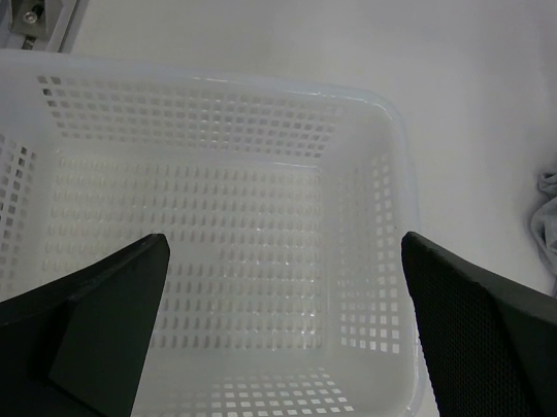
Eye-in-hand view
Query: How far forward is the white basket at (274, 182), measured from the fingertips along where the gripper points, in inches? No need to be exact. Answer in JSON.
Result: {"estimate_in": 7}
